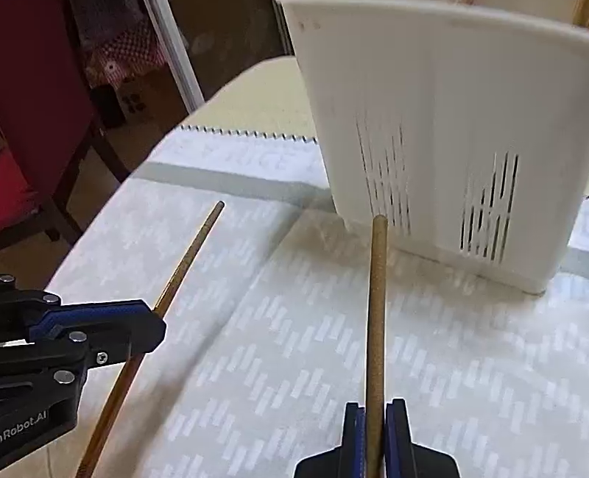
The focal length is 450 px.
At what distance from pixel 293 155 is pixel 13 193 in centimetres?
101.6

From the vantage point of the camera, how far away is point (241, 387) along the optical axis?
234mm

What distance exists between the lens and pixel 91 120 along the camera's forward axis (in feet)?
4.162

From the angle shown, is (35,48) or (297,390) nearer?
(297,390)

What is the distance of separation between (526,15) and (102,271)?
320mm

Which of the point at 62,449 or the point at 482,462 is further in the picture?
the point at 62,449

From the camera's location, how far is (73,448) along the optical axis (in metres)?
0.234

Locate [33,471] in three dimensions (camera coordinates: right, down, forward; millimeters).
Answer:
(-176, 137, 230)

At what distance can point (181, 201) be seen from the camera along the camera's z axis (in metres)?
0.357

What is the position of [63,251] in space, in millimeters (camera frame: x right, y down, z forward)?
(-887, 18, 1580)

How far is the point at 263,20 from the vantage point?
150.1 cm

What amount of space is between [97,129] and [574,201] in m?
1.421

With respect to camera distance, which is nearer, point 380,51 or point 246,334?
point 380,51

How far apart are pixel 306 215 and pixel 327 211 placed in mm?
15

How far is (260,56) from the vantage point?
1.486m

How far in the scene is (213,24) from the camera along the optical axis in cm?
116.1

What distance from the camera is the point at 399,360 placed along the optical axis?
0.221 metres
